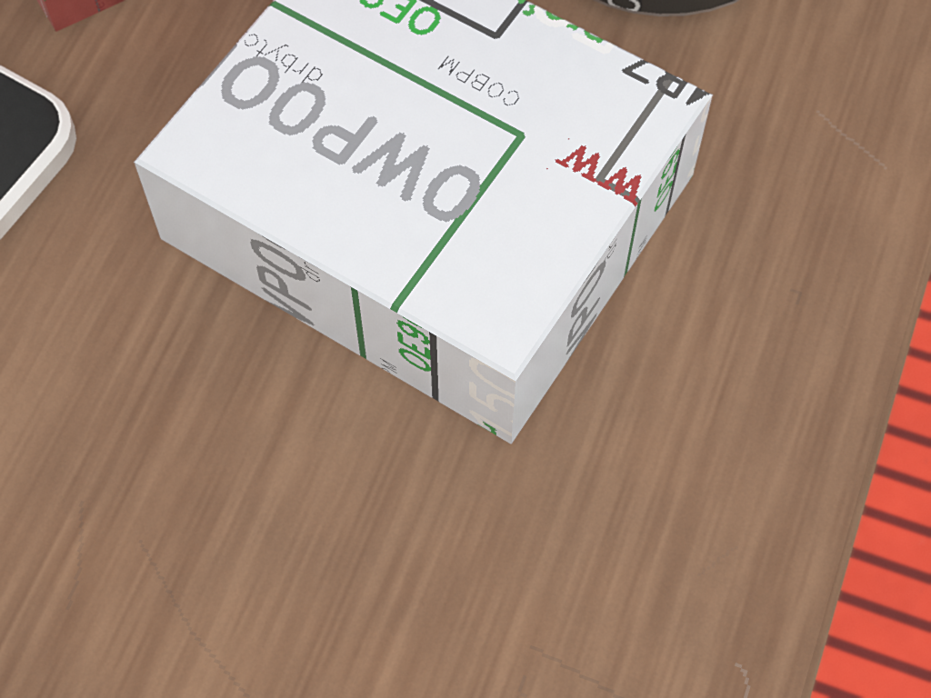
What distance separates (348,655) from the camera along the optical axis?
0.958 ft

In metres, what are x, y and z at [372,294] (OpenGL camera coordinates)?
(-0.017, 0.010, -0.290)

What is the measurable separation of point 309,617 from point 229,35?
137 millimetres

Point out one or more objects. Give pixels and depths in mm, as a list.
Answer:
- box (429, 184): 300 mm

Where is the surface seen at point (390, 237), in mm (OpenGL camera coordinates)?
(-14, 21, -295)

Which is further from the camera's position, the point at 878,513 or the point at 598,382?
the point at 878,513

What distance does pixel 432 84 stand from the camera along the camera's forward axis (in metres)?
0.310

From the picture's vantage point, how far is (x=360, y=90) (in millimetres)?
310

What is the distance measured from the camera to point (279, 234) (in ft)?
0.969

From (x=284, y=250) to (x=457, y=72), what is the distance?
2.02 inches

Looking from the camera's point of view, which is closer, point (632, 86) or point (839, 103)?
point (632, 86)

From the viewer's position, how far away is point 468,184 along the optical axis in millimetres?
300

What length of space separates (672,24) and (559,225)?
0.083 m

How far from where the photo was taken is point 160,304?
32.4 cm

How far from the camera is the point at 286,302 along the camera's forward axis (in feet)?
1.041

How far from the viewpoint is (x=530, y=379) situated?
11.57 inches

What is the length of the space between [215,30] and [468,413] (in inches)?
4.39

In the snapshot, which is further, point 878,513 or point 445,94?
point 878,513
